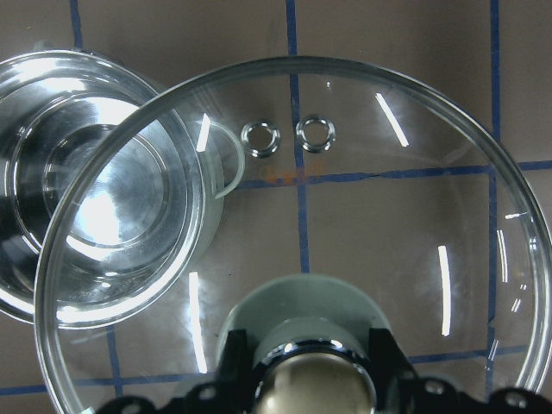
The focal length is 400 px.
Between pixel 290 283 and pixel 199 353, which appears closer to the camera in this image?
pixel 290 283

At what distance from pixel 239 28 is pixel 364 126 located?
18.2 cm

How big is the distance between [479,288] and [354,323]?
1.364 feet

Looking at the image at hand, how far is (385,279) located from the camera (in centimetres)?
49.3

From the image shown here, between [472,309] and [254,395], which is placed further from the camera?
[472,309]

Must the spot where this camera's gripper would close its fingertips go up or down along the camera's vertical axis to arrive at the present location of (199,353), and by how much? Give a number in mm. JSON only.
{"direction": "down", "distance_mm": 126}

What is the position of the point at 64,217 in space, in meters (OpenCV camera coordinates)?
(-0.101, 0.006, 0.186)

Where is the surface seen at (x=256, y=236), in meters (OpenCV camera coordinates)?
(-0.030, 0.039, 0.481)

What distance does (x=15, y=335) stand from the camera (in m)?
0.486

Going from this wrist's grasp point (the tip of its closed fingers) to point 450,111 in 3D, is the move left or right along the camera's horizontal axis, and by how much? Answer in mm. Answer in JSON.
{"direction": "right", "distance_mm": 69}

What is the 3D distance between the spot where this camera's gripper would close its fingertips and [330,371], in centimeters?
3.5

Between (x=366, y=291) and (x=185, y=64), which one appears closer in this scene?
(x=185, y=64)

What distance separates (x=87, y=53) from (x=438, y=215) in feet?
1.345

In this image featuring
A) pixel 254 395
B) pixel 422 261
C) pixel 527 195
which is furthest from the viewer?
pixel 422 261

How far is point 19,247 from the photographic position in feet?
1.374

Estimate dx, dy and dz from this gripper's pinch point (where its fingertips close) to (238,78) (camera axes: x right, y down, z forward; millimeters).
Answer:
(-31, -121, 31)

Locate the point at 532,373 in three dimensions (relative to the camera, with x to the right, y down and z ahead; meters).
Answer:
(0.122, 0.083, 0.193)

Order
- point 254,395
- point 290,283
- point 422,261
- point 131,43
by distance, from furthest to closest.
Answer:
1. point 422,261
2. point 131,43
3. point 290,283
4. point 254,395

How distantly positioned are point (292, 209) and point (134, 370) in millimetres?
282

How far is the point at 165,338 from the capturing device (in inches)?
19.41

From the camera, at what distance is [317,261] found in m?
0.487

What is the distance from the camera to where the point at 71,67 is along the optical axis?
0.349 meters

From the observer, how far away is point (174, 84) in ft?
1.498

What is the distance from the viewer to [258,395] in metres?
0.125

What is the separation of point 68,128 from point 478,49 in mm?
468

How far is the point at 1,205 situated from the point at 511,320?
2.003 ft

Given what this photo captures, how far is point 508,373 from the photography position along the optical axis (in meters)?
0.512
